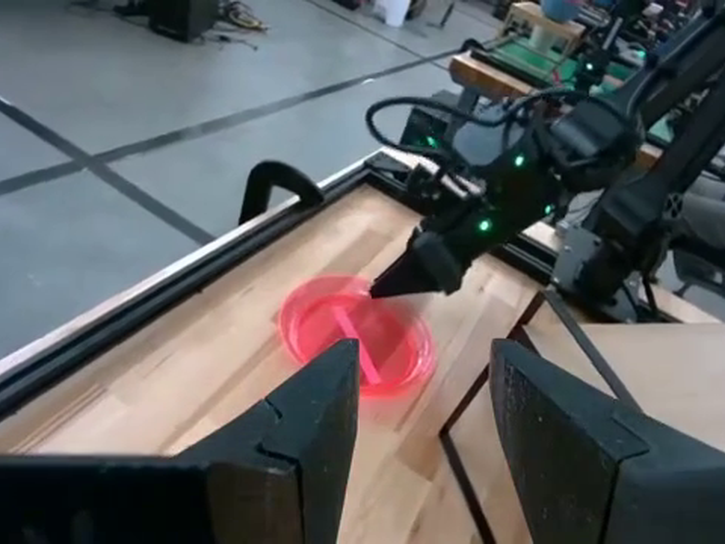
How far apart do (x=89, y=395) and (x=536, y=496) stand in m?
0.381

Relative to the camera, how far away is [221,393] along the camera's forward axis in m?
0.408

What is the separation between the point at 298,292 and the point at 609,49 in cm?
157.3

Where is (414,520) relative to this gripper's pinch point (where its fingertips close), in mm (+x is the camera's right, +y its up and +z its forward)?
(25, -172, 263)

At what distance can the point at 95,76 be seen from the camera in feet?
8.567

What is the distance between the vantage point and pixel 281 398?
0.075 m

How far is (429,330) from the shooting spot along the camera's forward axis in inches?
21.27

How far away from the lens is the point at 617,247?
24.24 inches

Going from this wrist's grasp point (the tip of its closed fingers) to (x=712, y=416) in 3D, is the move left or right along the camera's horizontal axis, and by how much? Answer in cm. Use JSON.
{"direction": "right", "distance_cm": 23.6}

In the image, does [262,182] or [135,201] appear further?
[135,201]

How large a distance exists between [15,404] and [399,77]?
414.3cm

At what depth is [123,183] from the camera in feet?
6.598

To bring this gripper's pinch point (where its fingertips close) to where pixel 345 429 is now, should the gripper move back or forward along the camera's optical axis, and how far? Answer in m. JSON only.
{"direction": "back", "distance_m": 0.024}

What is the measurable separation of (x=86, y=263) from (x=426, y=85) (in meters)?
3.223

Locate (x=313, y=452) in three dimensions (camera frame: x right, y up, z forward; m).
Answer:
(-0.006, -0.023, 0.061)

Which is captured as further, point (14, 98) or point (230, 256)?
point (14, 98)

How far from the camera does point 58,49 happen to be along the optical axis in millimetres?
2699

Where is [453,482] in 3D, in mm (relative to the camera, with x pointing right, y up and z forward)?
(77, -177, 405)

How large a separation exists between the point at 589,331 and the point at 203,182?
204.9 centimetres

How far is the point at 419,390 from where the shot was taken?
0.471 metres

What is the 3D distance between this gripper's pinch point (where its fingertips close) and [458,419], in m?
0.376

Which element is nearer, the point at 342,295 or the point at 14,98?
the point at 342,295

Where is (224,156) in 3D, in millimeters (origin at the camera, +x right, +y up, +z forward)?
(-661, 556, 2391)

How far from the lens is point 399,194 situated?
73.1 centimetres

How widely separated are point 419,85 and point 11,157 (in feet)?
9.821

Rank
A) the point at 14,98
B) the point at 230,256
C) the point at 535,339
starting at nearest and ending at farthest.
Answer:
the point at 535,339 → the point at 230,256 → the point at 14,98

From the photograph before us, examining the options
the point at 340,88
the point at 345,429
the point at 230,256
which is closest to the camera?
the point at 345,429
